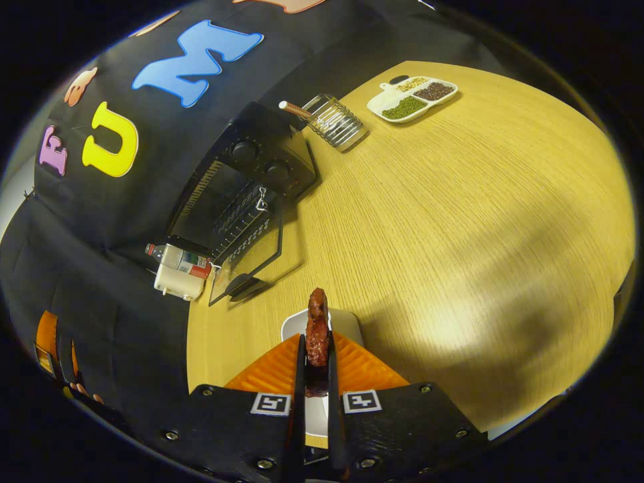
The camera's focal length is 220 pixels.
viewer distance to the tabletop seen at <451, 234>:
6.5 in
the tabletop seen at <451, 234> to the white plate seen at <351, 322> straight line:
5.0 in
the point at <312, 309> depth estimate:
4.7 in
the white plate seen at <351, 322> distance from lens:
7.2 in
